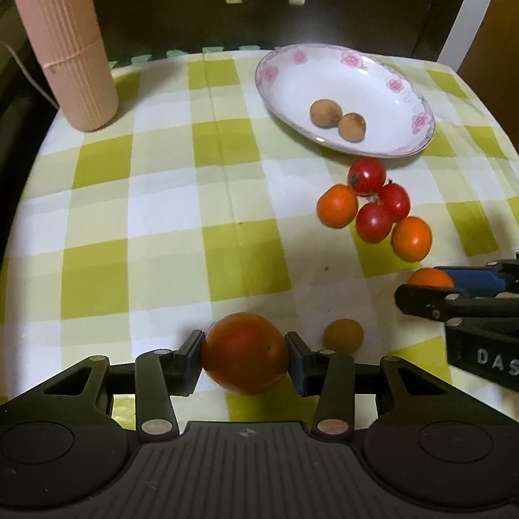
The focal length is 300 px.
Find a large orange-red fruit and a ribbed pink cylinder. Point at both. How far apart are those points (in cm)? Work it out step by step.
Large orange-red fruit: pixel (244, 352), depth ≈ 12.2 cm
Ribbed pink cylinder: pixel (58, 53), depth ≈ 15.0 cm
Offset in the image plane ≈ 24.9 cm
Depth offset = 15.0 - 12.2 = 2.8 cm
Distance = √(offset in the image plane² + depth offset²) = √(24.9² + 2.8²) = 25.1 cm
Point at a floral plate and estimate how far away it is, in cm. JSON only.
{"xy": [295, 76], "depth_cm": 26.6}
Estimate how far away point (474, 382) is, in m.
0.174
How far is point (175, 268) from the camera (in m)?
0.200
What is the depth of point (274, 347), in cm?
12.7
